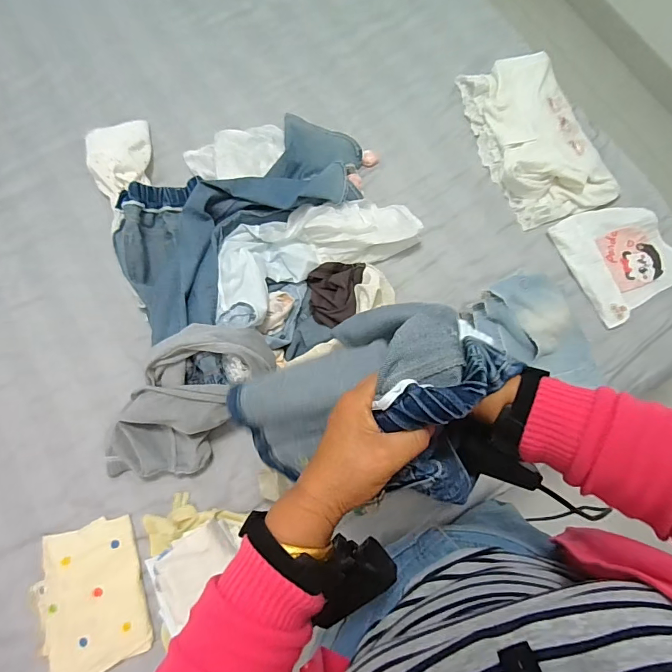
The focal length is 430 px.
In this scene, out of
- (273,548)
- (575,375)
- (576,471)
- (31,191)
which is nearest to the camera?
(273,548)

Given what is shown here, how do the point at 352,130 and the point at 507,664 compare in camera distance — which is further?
the point at 352,130

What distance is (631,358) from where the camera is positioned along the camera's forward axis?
2.621 ft

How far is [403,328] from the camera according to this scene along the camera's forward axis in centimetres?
33.1

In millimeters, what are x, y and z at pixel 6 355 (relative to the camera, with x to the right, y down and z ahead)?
(-598, 37, 788)

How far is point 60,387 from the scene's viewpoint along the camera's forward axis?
776 millimetres

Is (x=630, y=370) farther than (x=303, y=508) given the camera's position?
Yes

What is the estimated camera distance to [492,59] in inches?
38.18

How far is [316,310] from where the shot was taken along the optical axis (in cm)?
75.6

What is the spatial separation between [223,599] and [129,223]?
0.671m

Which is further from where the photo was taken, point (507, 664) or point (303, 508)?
point (303, 508)

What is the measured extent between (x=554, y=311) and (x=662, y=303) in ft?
0.986

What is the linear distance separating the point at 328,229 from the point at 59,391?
1.849 feet

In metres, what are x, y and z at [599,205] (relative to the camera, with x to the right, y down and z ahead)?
(0.536, -0.264, 0.877)

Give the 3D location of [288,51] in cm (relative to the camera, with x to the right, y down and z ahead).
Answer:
(-10.8, -64.0, 98.4)

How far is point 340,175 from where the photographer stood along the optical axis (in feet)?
2.663

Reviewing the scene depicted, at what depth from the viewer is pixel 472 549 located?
1.327 ft

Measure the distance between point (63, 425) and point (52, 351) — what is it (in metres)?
0.138

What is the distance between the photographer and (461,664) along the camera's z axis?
0.198 m

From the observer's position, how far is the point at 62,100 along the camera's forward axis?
94.5 centimetres

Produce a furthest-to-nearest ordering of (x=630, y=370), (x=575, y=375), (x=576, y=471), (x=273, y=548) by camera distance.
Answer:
(x=630, y=370)
(x=575, y=375)
(x=576, y=471)
(x=273, y=548)

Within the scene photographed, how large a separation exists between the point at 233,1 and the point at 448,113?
581 mm

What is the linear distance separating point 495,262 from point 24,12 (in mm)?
1238
